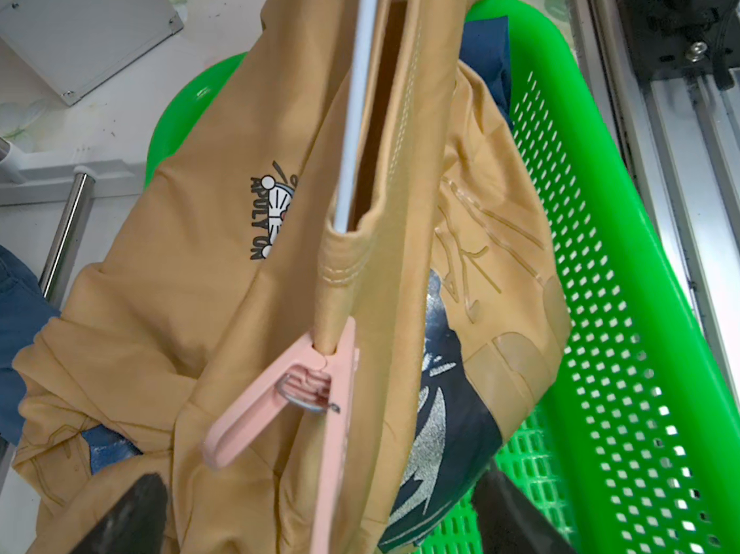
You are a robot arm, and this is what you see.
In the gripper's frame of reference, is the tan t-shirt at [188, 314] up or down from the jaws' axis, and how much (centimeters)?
down by 4.0 cm
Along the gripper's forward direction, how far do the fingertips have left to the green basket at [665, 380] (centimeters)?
7.7 cm
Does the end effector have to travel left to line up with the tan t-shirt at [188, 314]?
yep
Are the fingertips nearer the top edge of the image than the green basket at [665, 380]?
nope
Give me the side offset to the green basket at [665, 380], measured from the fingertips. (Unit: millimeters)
right by 140 mm
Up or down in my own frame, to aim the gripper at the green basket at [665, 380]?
down
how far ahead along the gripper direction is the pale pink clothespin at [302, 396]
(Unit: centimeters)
3.4 cm
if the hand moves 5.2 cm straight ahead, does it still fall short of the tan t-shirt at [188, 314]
yep
